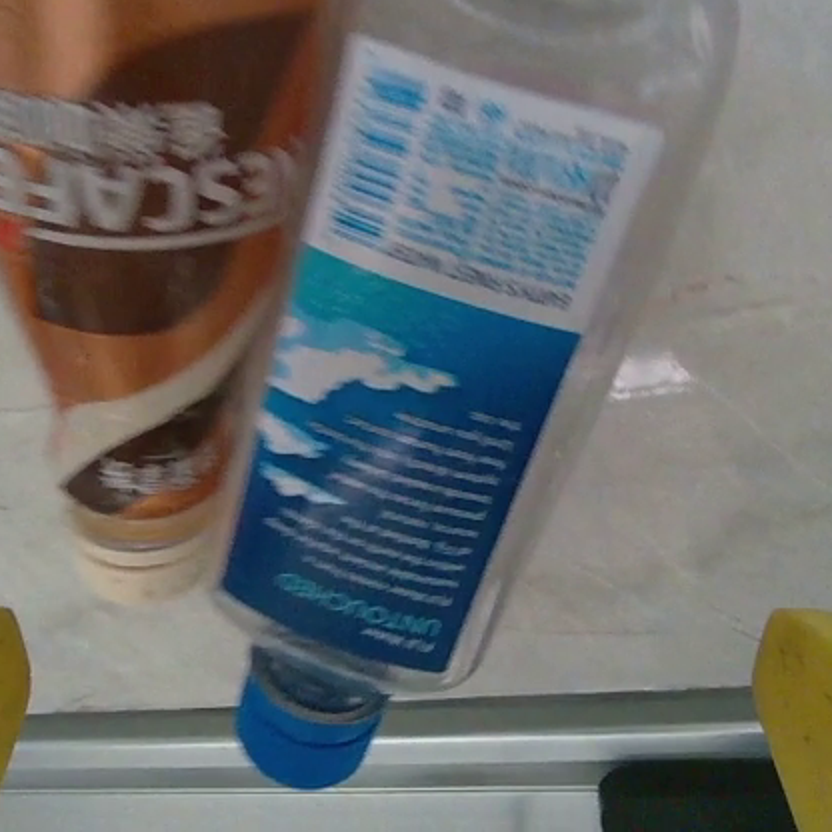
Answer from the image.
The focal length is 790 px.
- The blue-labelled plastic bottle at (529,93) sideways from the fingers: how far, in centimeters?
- It comes to 1.6 centimeters right.
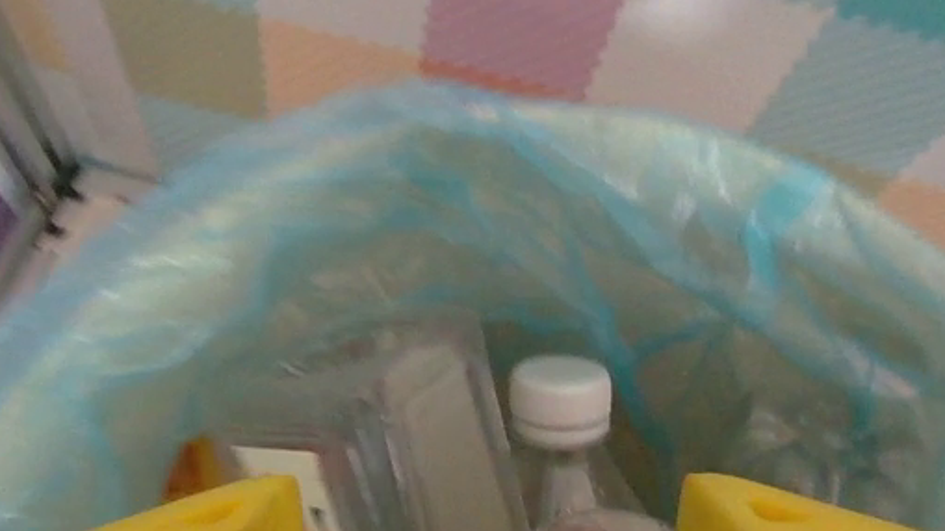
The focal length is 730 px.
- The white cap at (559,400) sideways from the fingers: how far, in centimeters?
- It comes to 2.2 centimeters right.
